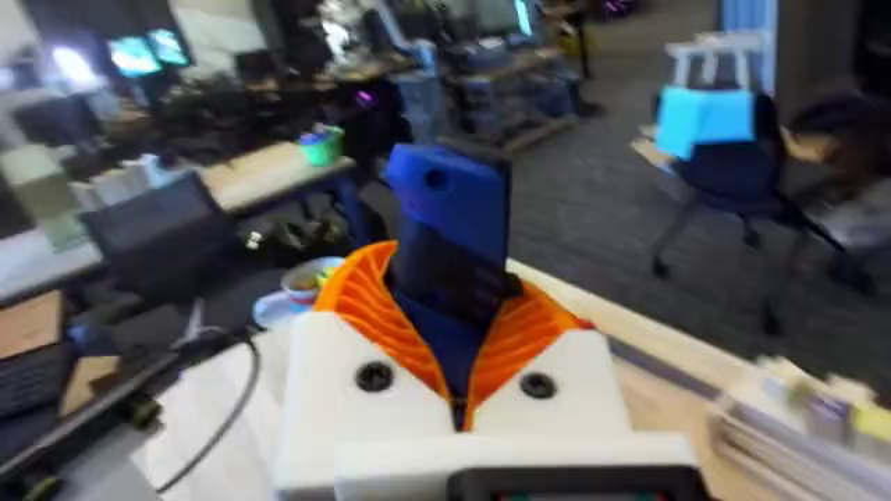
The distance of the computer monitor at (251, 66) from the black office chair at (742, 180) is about 4.496 meters.
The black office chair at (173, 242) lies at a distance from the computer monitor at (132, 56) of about 3.573 meters.
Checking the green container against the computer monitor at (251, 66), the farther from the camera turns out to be the computer monitor.
